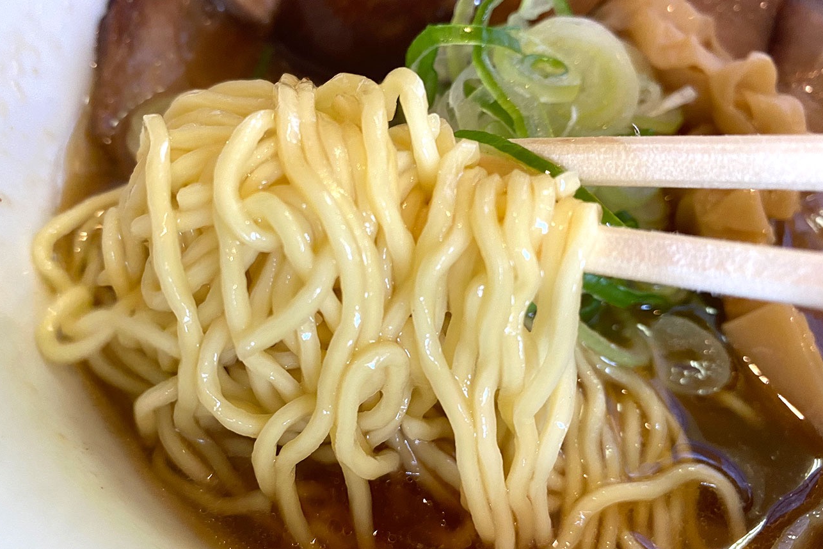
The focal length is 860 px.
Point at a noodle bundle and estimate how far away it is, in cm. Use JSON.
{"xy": [368, 337], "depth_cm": 9.3}
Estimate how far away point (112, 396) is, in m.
0.110
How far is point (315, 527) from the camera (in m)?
0.107
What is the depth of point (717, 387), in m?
0.120
